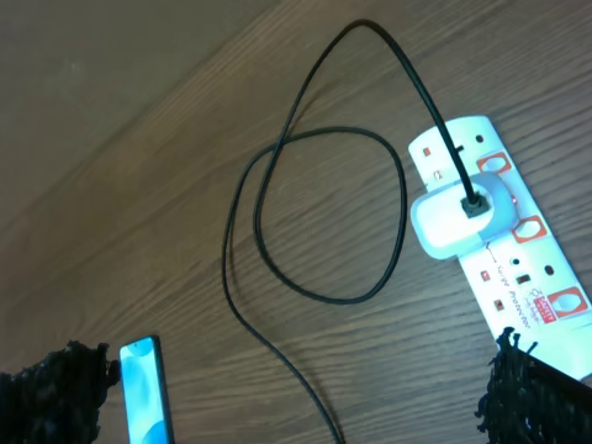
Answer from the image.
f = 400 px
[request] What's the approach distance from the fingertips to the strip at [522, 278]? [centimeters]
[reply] around 16.8 cm
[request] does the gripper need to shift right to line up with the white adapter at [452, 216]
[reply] yes
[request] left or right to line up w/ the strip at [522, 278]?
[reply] right
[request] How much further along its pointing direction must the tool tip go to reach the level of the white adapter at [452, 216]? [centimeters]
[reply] around 18.6 cm
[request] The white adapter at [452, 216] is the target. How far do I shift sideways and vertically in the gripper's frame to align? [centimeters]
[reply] 10.5 cm right and 4.3 cm down
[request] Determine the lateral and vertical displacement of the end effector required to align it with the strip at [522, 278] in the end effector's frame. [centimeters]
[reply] 15.5 cm right and 8.3 cm down
